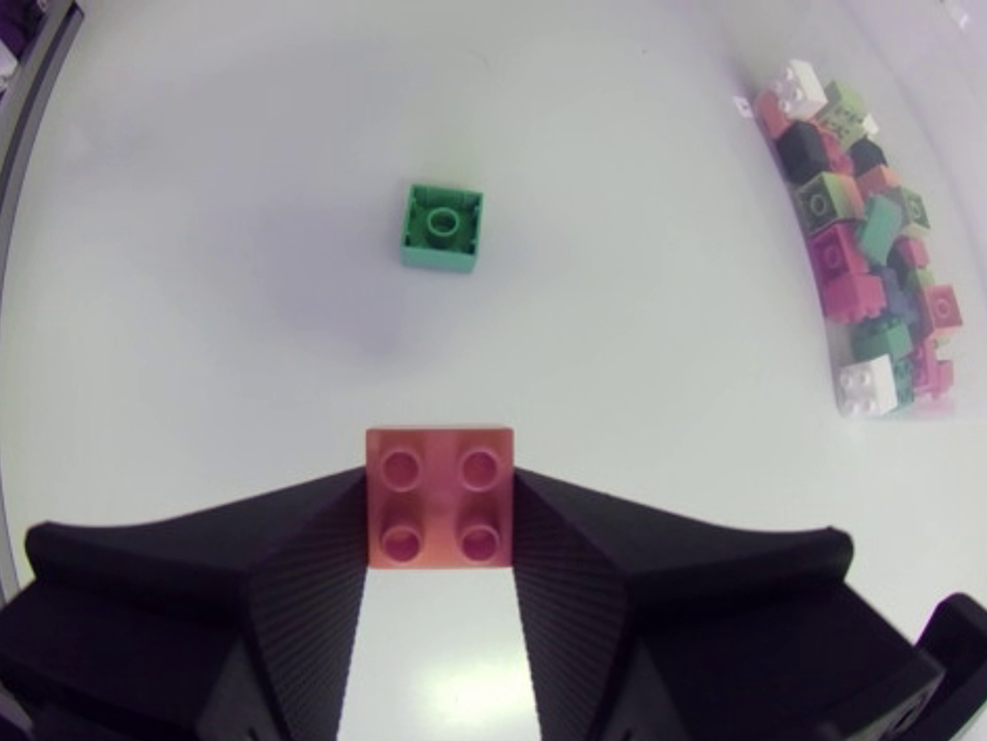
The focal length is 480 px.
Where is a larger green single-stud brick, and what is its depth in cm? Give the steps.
Location: (440, 233)
Edges: (404, 224), (477, 233)
Size in pixels = sqrt((477 - 404)^2 + (233 - 224)^2) = 74 px
True size ≈ 3.3 cm
Distance = focal length * true size / size in pixels = 480 * 3.3 / 74 = 21.4 cm
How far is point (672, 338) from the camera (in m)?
0.215
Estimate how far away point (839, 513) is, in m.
0.203
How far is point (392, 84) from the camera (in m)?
0.233
